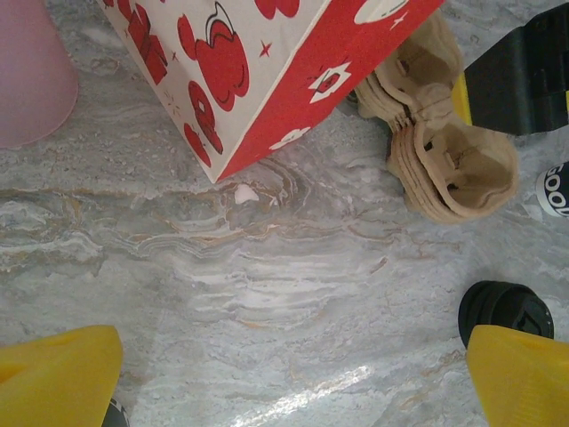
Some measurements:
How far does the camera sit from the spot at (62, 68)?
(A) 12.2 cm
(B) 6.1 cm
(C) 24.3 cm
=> C
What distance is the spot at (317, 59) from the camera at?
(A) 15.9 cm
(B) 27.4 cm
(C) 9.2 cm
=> A
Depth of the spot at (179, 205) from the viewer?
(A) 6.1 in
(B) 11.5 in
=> B
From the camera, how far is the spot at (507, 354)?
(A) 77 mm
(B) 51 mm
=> A
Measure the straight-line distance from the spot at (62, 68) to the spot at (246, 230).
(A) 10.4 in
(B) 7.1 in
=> B
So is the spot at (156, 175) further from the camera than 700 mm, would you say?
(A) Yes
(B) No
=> B
